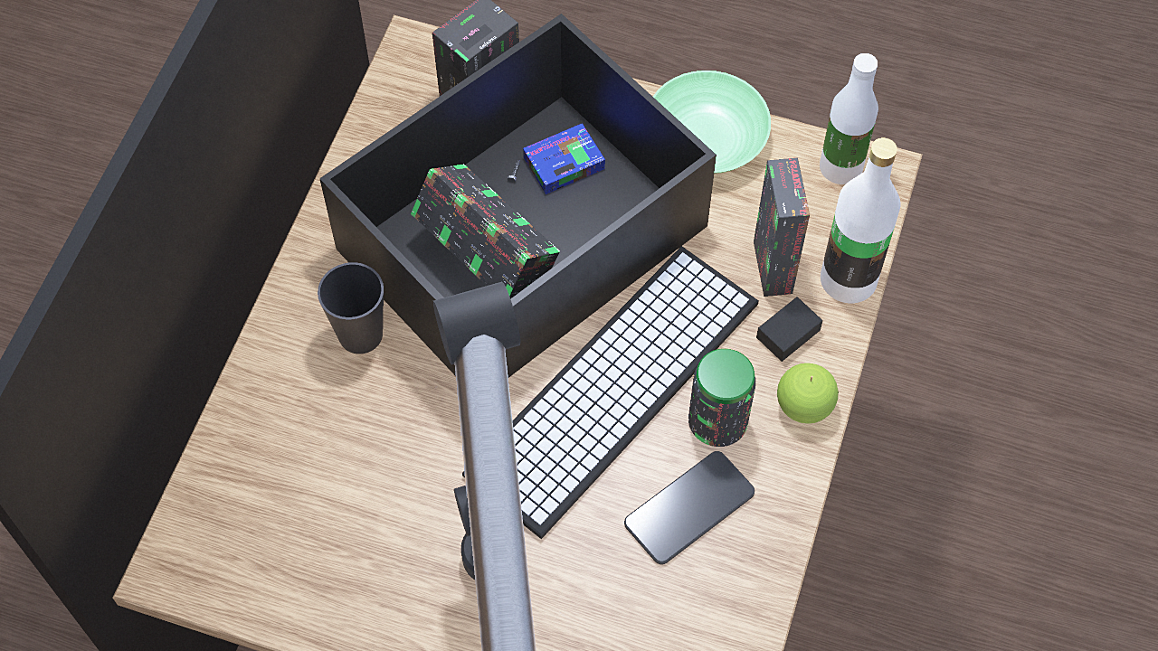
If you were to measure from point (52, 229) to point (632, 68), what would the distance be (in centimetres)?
115.3

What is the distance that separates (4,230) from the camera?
322.5 centimetres

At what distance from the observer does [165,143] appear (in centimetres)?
199.9

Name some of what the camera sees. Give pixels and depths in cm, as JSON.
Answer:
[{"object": "box", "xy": [564, 158], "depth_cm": 234.8}, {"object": "bowl", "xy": [719, 114], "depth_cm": 241.1}]

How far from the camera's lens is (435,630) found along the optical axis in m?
2.053

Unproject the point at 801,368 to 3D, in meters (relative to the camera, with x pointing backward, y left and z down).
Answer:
(-2.150, -0.277, 0.054)

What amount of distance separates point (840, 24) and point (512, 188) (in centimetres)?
133.4

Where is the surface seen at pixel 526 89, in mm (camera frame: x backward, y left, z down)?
(-2344, 71, -321)

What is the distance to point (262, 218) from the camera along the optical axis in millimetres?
2384

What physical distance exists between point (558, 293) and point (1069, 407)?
1.288 meters

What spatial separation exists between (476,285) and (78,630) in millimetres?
1055

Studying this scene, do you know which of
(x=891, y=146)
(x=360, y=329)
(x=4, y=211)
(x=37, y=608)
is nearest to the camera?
(x=891, y=146)

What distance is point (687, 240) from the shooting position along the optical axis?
231.3cm

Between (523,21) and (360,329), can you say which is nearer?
(360,329)

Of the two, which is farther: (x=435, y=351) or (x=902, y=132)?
(x=902, y=132)

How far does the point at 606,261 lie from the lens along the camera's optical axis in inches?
85.59

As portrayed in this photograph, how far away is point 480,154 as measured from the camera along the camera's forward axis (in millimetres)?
2380

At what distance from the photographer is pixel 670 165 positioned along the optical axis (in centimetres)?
228.2
